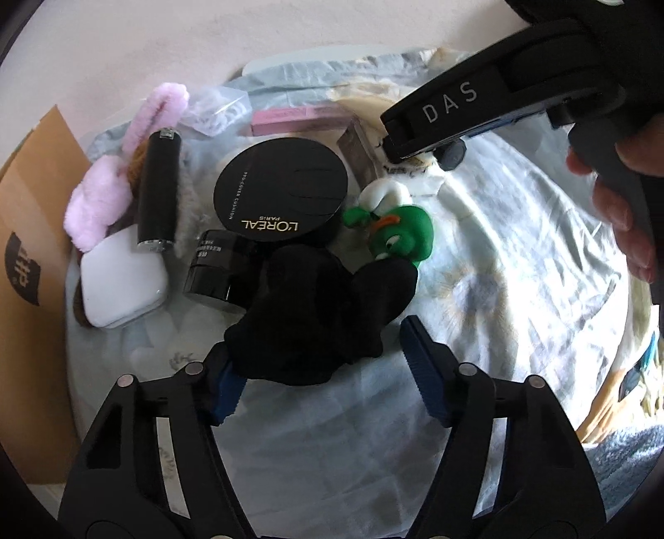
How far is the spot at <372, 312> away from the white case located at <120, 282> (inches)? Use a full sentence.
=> distance from the spot at <372, 312> to the white case located at <120, 282> is roughly 5.9 inches
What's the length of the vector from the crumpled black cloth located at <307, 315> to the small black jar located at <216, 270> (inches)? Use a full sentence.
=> The estimated distance from the small black jar located at <216, 270> to the crumpled black cloth located at <307, 315> is 2.2 inches.
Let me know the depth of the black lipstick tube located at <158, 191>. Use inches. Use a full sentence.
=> In this image, the depth of the black lipstick tube located at <158, 191> is roughly 4.9 inches.
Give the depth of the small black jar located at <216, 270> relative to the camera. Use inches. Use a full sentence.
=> The estimated depth of the small black jar located at <216, 270> from the camera is 4.6 inches.
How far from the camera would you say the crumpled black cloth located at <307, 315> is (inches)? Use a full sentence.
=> The z-distance from the camera to the crumpled black cloth located at <307, 315> is 3.8 inches.
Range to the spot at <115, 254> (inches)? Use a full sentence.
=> From the lens, the spot at <115, 254> is about 4.9 inches away.
